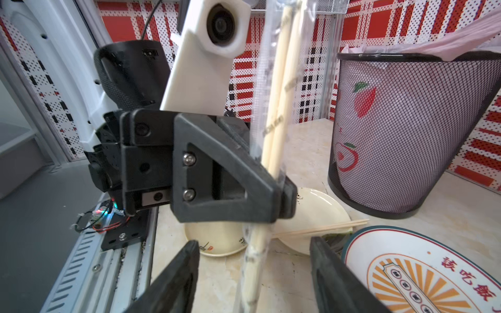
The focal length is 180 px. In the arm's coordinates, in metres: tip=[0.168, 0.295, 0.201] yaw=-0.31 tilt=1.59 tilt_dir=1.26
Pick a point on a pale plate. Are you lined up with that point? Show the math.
Pale plate: pixel (420, 277)
Spot straight below the gripper: (253, 254)
Error right in the picture ≈ 0.236 m
Error up in the picture ≈ 0.093 m, ignoring height (the point only appears below the landing spot because of the viewpoint)
Picture right, in the arm's axes = (cos(yaw), sin(yaw)) = (cos(-0.31), sin(-0.31)) = (0.952, -0.305)
Picture up, in the arm's axes = (-sin(yaw), cos(yaw)) = (0.305, 0.952)
Move = error right * picture right + error up * picture up = 0.236 * (0.952, -0.305) + 0.093 * (0.305, 0.952) = (0.253, 0.017) m
Goal = tip + move = (0.168, 0.295) + (0.253, 0.017) = (0.421, 0.312) m
Length of the move = sqrt(0.253^2 + 0.017^2) = 0.254 m
Lined up (within 0.02 m)? 0.254 >= 0.02, so no
